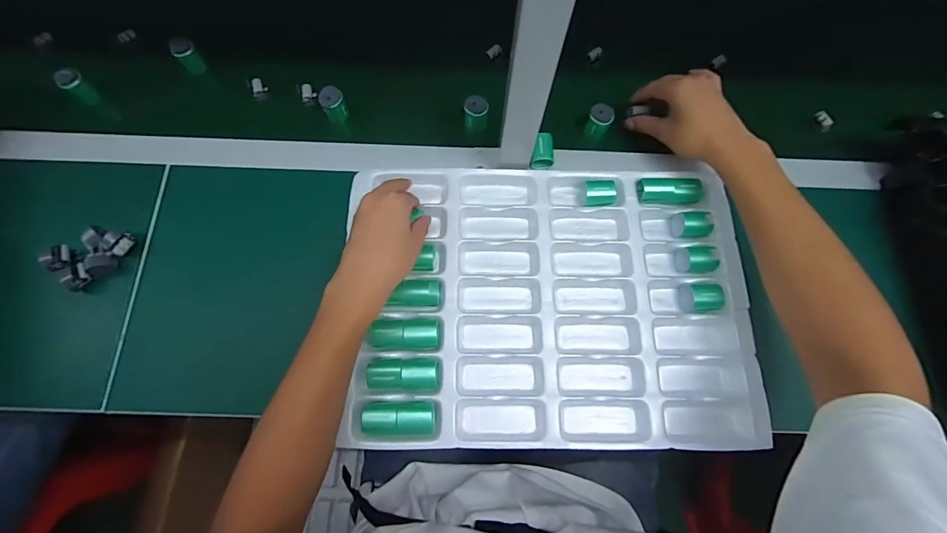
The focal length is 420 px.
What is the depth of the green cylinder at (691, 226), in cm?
50.4
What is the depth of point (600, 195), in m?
0.498
